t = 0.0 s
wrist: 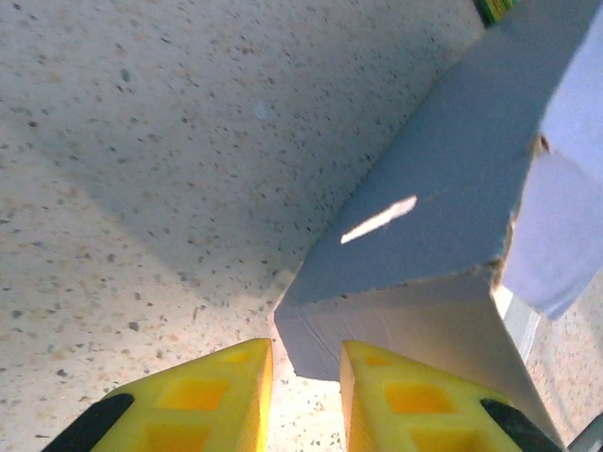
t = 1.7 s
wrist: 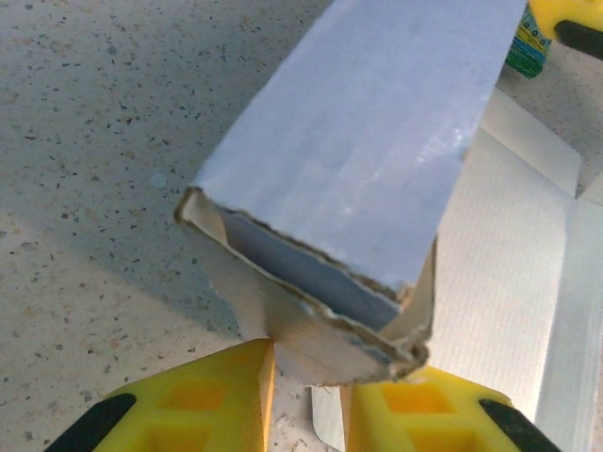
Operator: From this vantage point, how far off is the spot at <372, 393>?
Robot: 6 centimeters.
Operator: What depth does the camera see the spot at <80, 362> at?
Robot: 14 centimeters.
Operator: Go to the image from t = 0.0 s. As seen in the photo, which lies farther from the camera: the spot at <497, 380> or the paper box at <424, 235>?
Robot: The paper box at <424, 235>.
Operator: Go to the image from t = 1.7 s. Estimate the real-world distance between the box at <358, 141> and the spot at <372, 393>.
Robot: 4 centimeters.
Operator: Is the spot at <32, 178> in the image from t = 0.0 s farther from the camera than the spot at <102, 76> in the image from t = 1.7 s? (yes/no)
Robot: No.
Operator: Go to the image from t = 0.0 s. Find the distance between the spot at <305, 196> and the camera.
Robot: 20 centimeters.
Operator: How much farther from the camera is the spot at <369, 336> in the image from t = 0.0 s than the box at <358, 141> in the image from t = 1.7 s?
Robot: 6 centimeters.
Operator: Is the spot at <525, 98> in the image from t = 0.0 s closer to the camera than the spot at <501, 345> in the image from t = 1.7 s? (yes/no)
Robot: Yes.
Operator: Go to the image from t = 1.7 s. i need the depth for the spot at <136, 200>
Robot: 16 centimeters.
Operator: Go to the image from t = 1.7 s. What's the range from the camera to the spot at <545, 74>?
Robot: 31 centimeters.
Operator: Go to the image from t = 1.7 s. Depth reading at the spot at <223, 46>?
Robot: 20 centimeters.
